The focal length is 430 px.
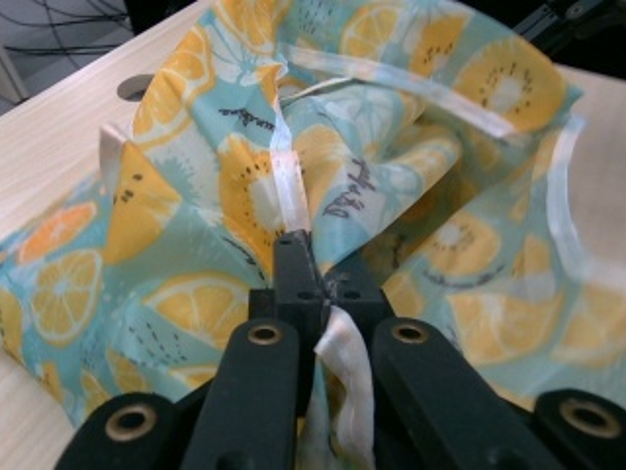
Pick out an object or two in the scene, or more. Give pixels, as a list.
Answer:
- fruit-print cloth [184,196]

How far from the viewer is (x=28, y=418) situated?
0.718 ft

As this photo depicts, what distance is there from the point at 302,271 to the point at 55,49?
2.18m

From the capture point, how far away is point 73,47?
5.803ft

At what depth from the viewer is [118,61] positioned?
456 millimetres

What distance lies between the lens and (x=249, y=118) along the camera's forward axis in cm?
15.9

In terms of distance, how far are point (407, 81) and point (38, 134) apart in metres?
0.35

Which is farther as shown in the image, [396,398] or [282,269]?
[282,269]

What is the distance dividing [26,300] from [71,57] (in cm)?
195.5

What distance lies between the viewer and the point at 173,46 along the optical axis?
0.48 meters

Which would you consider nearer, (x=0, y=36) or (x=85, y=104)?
(x=85, y=104)

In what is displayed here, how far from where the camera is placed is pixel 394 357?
68 millimetres

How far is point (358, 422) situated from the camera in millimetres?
74

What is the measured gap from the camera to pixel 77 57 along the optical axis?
1.73 meters

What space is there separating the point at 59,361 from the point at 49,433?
0.06 m

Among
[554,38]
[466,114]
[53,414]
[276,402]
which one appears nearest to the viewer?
[276,402]

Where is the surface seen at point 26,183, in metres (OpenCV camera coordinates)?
(-0.239, -0.043, 0.332)

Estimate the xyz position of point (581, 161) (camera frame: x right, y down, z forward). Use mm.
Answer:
(219, -60, 367)
